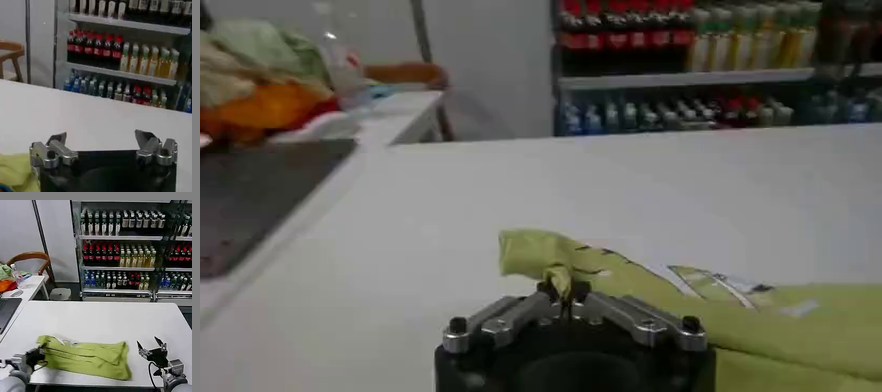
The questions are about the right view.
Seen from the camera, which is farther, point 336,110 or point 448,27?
point 448,27

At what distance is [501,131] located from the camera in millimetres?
1953

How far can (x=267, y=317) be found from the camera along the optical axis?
30.0cm

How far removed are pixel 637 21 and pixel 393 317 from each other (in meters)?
1.203

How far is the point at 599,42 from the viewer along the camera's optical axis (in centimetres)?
119.7

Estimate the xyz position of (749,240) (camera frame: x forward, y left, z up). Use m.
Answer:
(0.353, -0.209, -0.041)

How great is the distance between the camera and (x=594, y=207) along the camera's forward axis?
420 mm

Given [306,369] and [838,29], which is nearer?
[306,369]

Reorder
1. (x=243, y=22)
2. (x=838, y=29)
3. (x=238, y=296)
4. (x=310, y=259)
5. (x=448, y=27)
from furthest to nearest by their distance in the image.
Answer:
(x=448, y=27) > (x=838, y=29) > (x=243, y=22) > (x=310, y=259) > (x=238, y=296)

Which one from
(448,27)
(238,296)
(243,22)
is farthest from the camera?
(448,27)

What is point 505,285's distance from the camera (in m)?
0.319

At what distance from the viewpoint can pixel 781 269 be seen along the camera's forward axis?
0.316 metres

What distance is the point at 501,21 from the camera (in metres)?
1.661

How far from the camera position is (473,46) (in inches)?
68.05

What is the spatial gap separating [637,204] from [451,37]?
162.2 centimetres

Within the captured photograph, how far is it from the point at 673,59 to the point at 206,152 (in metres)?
1.309

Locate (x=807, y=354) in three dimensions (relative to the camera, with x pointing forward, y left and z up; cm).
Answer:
(23.5, -17.9, -10.4)

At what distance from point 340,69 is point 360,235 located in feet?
1.589

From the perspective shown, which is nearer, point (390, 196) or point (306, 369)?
point (306, 369)

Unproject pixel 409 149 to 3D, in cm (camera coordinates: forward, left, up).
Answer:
(61.1, 23.1, 9.0)

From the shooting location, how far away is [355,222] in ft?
1.378

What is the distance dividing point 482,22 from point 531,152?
137.1 cm
